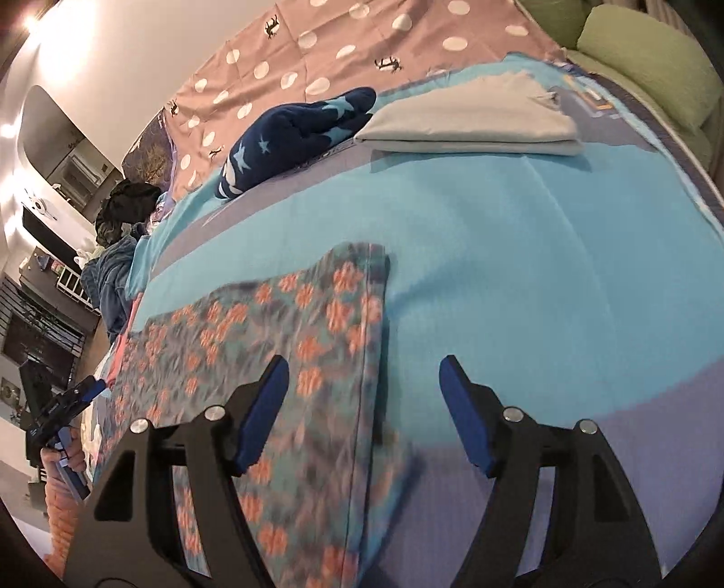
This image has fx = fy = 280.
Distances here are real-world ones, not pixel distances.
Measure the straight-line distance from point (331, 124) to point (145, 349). Somewhere around 0.415 m.
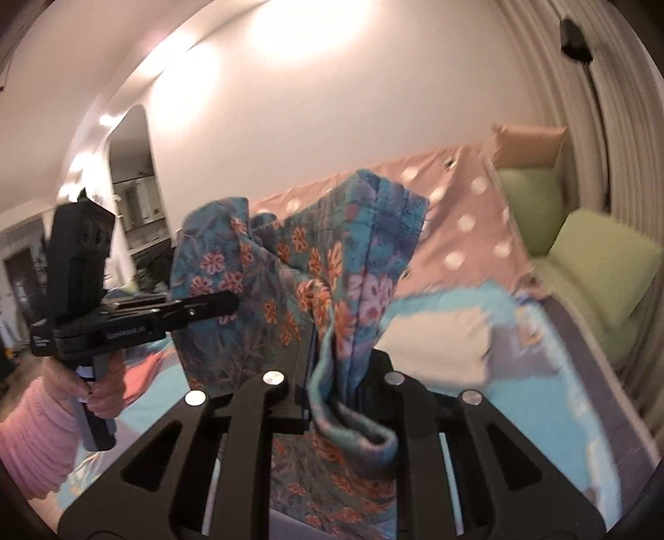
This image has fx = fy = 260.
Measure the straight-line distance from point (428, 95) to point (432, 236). Somewhere around 0.777 m.
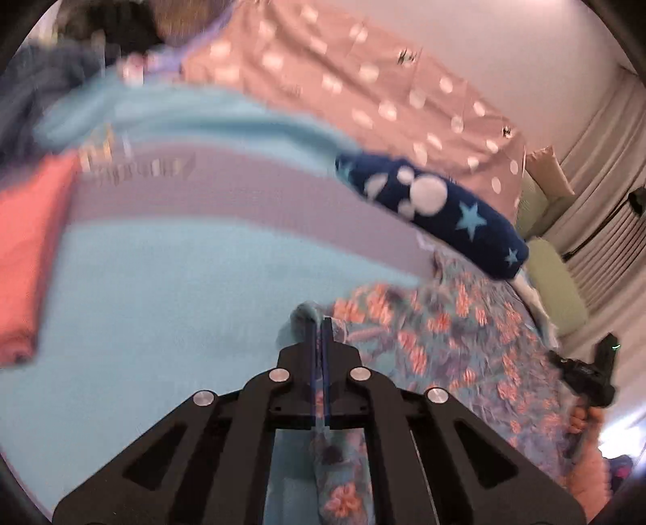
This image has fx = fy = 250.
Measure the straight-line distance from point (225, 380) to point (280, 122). Somewhere around 0.416 m.
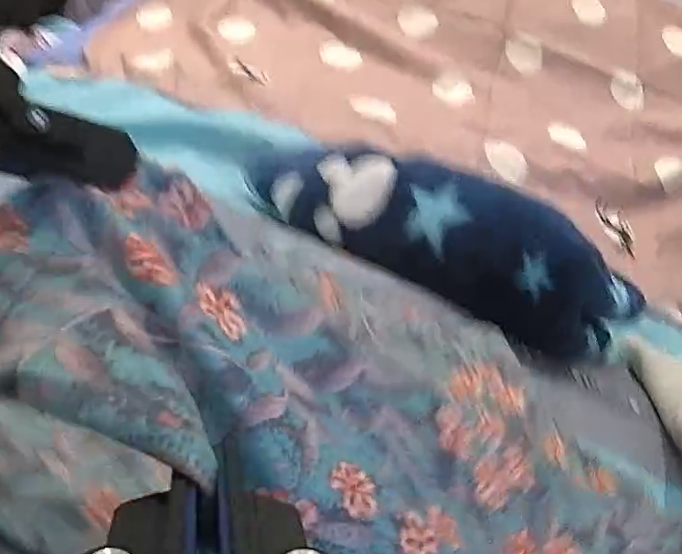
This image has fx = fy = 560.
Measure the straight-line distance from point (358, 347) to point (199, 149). Somewhere around 0.405 m.
